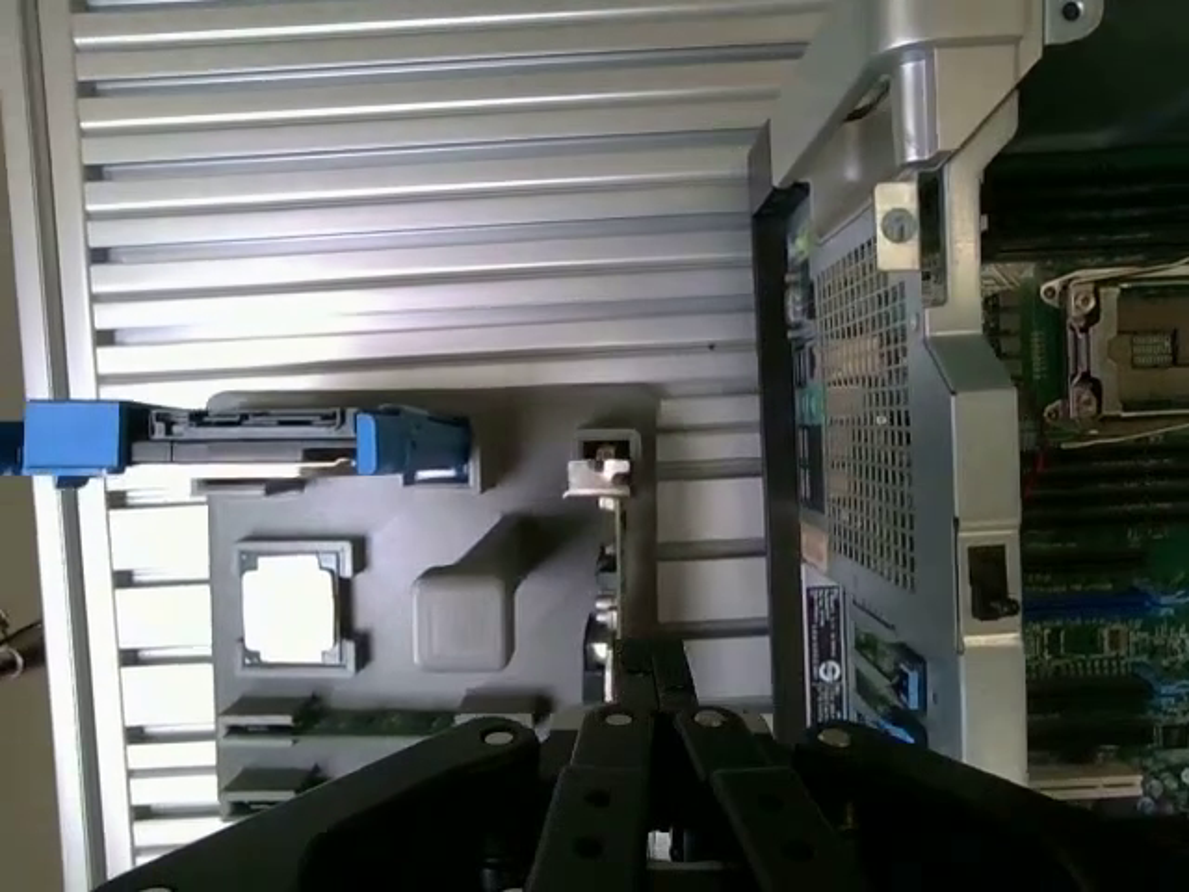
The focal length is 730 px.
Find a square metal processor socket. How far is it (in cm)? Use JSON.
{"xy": [290, 580], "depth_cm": 33.9}
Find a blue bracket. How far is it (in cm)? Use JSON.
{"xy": [422, 446], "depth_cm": 23.5}
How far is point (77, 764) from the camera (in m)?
0.364
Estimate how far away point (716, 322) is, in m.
0.354
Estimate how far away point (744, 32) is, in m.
0.346
